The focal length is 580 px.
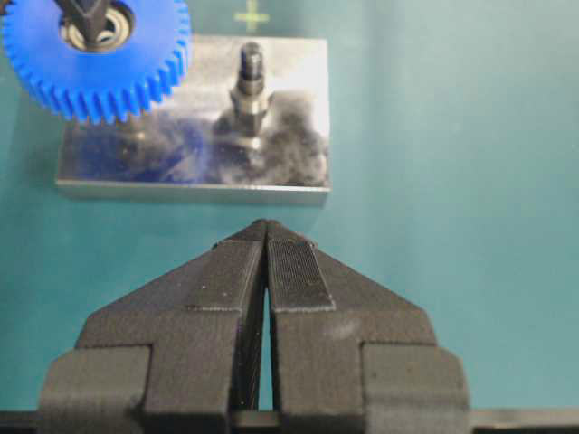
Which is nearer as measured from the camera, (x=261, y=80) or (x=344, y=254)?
(x=261, y=80)

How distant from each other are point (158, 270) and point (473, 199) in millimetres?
165

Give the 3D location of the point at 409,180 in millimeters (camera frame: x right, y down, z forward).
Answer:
(69, -17, 303)

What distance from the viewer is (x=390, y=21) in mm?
340

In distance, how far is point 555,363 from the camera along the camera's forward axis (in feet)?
0.892

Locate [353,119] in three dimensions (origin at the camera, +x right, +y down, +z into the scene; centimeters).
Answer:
(4.1, -5.1, 31.5)

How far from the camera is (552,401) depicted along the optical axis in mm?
266

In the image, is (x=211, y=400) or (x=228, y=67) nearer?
(x=211, y=400)

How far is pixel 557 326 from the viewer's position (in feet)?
0.913

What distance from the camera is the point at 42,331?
0.266 metres

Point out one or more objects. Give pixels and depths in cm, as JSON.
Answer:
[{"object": "bare peg", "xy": [251, 89], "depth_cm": 26.5}]

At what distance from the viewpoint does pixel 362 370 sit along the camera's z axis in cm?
7.6

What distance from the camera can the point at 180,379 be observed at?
75 mm

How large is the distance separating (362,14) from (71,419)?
1.031 ft

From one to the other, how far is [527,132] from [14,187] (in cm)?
27.5

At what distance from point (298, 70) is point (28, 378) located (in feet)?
0.651

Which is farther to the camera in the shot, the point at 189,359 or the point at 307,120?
the point at 307,120

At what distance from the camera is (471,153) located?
311 millimetres
